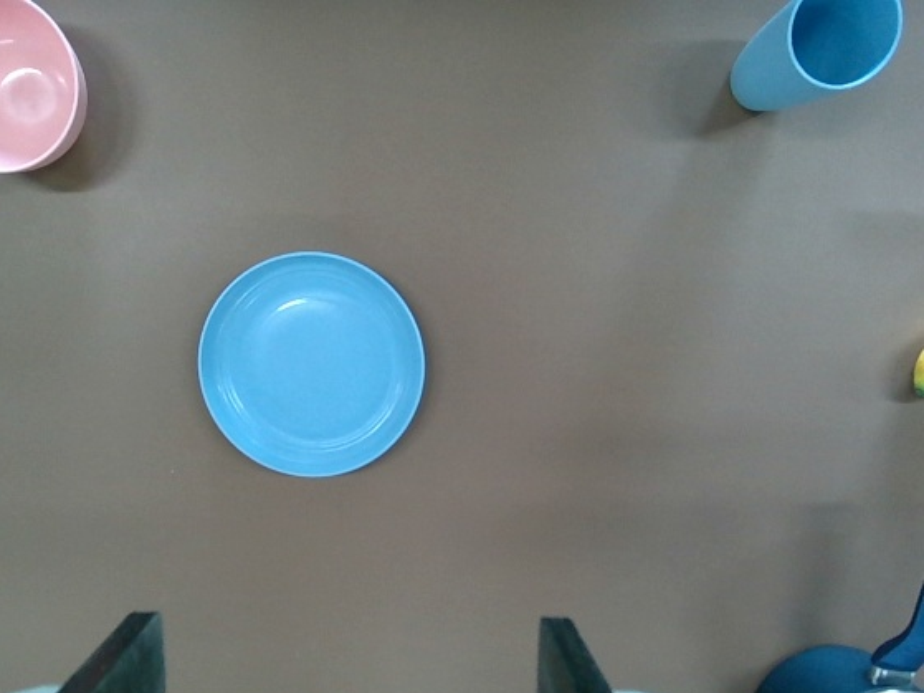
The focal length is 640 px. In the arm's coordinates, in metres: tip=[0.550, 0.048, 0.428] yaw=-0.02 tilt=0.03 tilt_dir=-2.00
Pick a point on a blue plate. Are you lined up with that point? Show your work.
Blue plate: pixel (313, 351)
Where the gripper would land: (388, 399)
Offset right in the picture ~ -0.067 m
Offset up in the picture ~ 0.044 m
Picture right, in the arm's axes = (cos(yaw), sin(yaw)) = (cos(-0.02), sin(-0.02)) = (1.000, -0.020)
Picture up, in the arm's axes = (-sin(yaw), cos(yaw)) = (0.020, 1.000)
Move = offset right * picture right + offset up * picture up = -0.067 * (1.000, -0.020) + 0.044 * (0.020, 1.000) = (-0.066, 0.045) m
New position = tip + move = (0.550, 0.048) + (-0.066, 0.045) = (0.484, 0.093) m
Length of the move = sqrt((-0.066)**2 + 0.045**2) = 0.080 m
Lined up (within 0.02 m)? 0.080 >= 0.02, so no
